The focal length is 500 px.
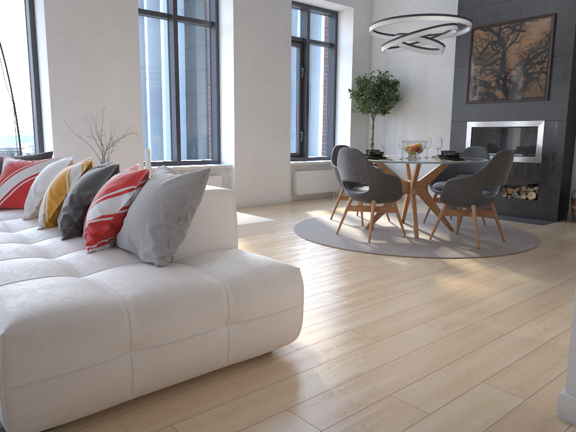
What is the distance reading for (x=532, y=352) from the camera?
2337 millimetres

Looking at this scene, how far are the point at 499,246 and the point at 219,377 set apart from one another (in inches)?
133

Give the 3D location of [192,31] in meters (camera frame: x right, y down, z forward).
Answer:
(-1.26, -2.44, 6.61)

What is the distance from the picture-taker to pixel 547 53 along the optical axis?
19.3ft

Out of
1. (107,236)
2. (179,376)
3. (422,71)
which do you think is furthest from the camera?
(422,71)

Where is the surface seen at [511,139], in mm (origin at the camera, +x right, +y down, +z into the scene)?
(2831, -968, 6333)

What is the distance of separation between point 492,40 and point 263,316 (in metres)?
5.69

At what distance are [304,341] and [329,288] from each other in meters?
0.88

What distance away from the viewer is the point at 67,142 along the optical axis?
209 inches

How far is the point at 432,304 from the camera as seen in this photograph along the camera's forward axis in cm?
300

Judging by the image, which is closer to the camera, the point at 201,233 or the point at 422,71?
the point at 201,233

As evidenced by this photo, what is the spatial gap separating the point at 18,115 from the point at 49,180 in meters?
2.60

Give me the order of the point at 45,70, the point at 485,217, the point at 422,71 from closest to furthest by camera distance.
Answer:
the point at 45,70, the point at 485,217, the point at 422,71

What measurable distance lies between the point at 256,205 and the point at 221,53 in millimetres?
2117

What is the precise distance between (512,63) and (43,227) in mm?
5689

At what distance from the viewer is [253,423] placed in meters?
1.74

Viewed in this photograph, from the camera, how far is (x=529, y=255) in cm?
429

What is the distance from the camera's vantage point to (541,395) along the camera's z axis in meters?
1.95

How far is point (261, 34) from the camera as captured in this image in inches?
267

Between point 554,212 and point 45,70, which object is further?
point 554,212

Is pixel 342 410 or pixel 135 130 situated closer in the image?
pixel 342 410

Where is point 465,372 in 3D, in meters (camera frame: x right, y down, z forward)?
(0.76, 0.67, 2.14)

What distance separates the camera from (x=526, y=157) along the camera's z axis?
6.19 meters
